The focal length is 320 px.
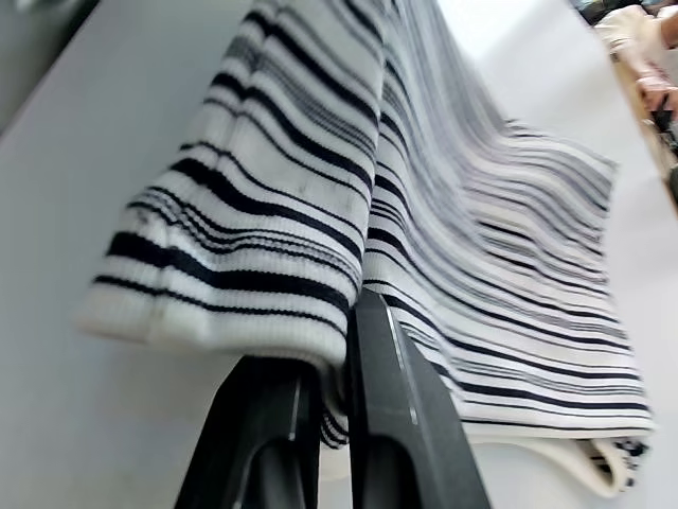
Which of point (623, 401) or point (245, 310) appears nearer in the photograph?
point (245, 310)

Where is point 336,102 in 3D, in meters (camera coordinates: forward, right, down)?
(0.088, 0.000, -0.047)

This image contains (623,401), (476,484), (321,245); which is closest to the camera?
(476,484)

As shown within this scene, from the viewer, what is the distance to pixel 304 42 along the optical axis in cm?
8.4

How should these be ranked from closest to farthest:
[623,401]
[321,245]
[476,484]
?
1. [476,484]
2. [321,245]
3. [623,401]

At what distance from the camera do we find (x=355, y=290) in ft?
0.235

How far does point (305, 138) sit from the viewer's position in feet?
0.273

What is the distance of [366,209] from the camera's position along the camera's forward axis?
0.085 m

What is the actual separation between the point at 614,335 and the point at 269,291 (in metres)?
0.263

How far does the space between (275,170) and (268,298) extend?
3.4cm

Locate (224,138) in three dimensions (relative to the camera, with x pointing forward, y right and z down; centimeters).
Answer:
(7.2, -2.5, -3.0)

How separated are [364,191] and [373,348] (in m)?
0.044

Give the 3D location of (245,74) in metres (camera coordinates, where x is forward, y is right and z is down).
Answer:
(0.078, -0.022, -0.048)

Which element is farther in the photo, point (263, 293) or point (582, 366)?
point (582, 366)

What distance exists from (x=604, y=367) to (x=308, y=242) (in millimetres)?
228

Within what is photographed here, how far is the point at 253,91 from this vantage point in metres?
0.078

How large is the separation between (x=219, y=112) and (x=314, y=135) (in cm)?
2.3

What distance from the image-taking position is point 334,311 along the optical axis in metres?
0.064

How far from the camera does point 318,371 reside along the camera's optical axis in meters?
0.063

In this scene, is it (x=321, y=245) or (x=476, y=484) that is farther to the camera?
(x=321, y=245)

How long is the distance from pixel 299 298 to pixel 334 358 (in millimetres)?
13

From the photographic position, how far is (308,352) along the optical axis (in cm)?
6.0

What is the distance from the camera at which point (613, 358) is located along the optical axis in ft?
0.688
